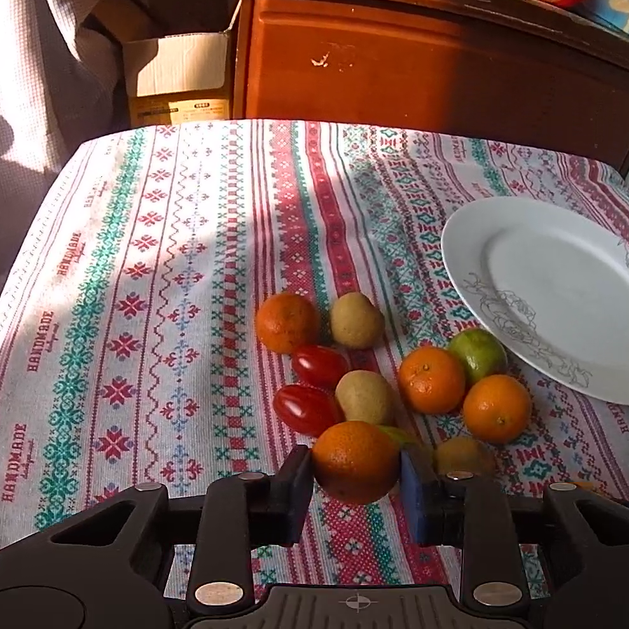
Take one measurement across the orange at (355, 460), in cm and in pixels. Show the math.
Real size ≈ 2.6 cm
Endpoints: (354, 505), (356, 421)
Size in pixels = sqrt((356 - 354)^2 + (505 - 421)^2) = 84 px
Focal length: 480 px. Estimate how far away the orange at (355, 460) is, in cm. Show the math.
Distance = focal length * real size / size in pixels = 480 * 2.6 / 84 = 14.9 cm
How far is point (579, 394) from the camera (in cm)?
24.9
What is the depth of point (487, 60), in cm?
37.8
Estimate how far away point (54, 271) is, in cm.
24.4
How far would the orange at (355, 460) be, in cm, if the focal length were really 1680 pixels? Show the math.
Distance = focal length * real size / size in pixels = 1680 * 2.6 / 84 = 52.0 cm
